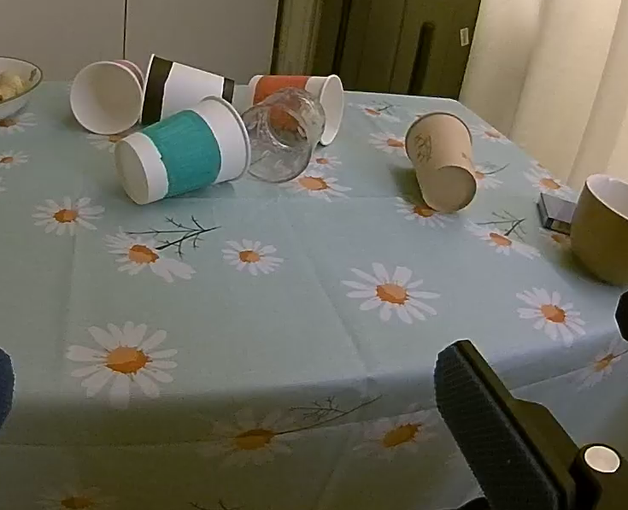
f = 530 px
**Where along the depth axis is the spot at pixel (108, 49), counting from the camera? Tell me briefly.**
The depth is 152 centimetres.

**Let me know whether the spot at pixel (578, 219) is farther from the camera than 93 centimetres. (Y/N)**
N

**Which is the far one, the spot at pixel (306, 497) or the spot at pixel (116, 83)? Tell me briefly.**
The spot at pixel (116, 83) is further away.

